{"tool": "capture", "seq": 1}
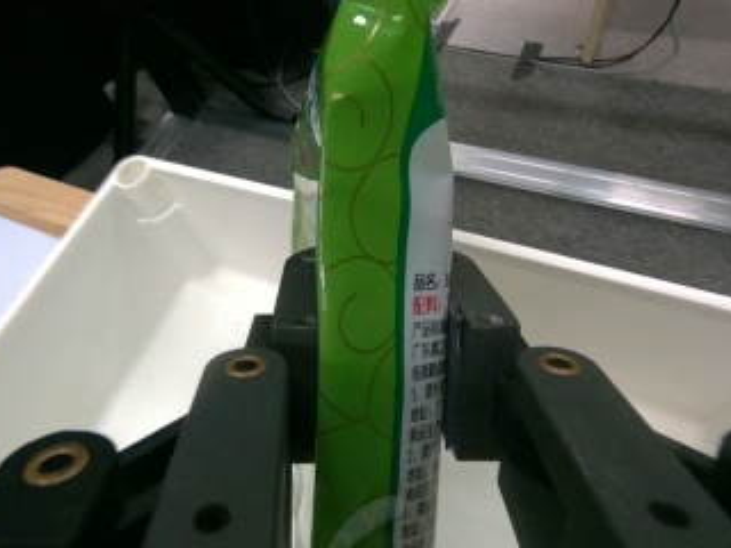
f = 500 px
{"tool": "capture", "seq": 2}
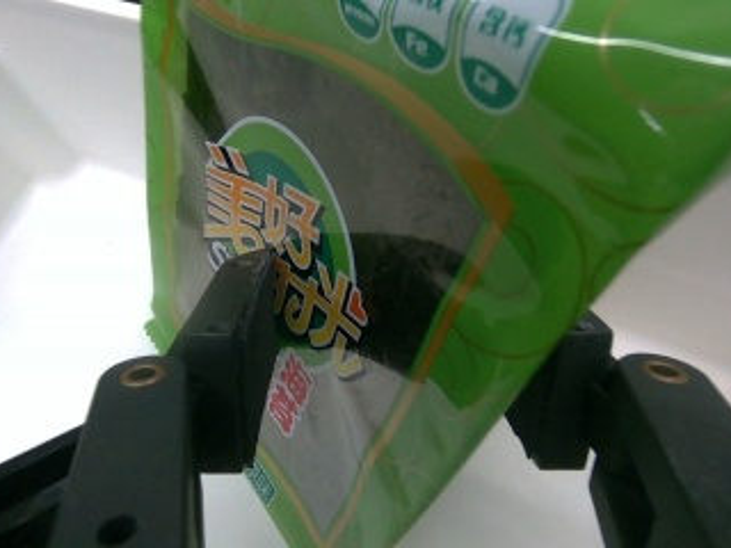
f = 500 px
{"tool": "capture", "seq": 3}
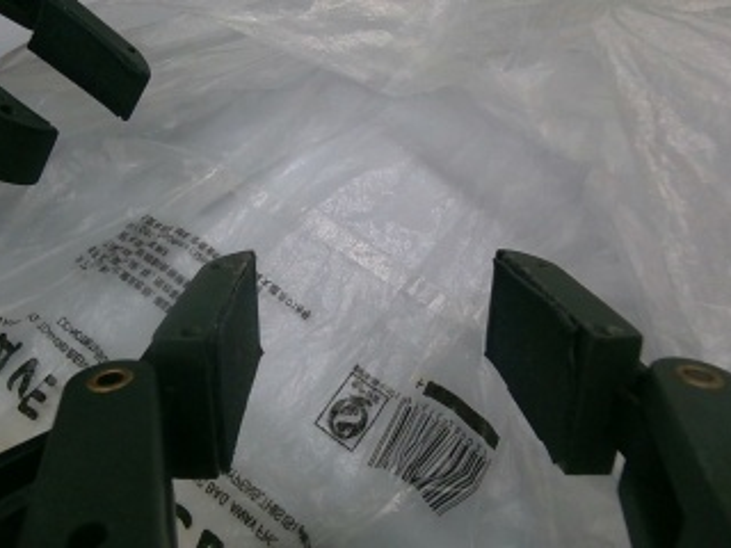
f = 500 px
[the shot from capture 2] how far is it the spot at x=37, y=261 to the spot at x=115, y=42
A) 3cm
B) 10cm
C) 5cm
B) 10cm
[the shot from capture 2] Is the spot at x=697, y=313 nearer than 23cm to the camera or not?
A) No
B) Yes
B) Yes
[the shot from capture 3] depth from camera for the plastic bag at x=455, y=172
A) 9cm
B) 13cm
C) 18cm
C) 18cm
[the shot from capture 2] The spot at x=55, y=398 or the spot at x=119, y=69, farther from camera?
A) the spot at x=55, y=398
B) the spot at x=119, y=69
A) the spot at x=55, y=398
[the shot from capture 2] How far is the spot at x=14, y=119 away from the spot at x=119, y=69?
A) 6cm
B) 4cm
A) 6cm
